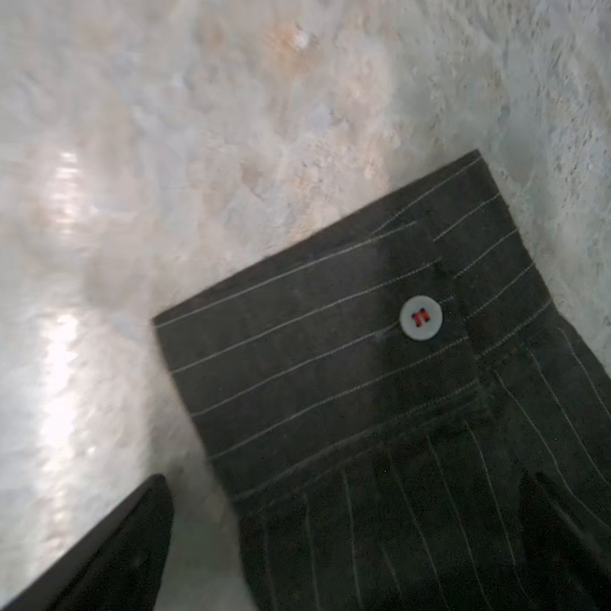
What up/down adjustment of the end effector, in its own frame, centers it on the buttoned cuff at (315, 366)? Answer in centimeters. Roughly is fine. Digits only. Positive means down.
-2
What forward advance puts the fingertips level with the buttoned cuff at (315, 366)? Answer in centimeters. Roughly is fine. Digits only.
2
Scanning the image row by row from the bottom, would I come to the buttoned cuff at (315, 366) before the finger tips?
no
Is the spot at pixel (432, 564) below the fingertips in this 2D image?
yes
